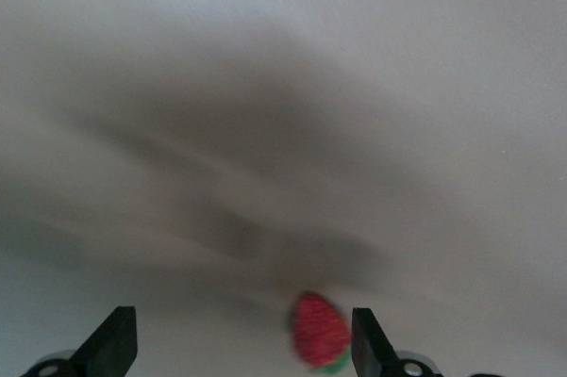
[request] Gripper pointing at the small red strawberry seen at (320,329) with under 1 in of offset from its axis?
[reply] No.
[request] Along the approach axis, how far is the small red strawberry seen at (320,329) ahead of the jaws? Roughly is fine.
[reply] 3 cm in the pointing direction.
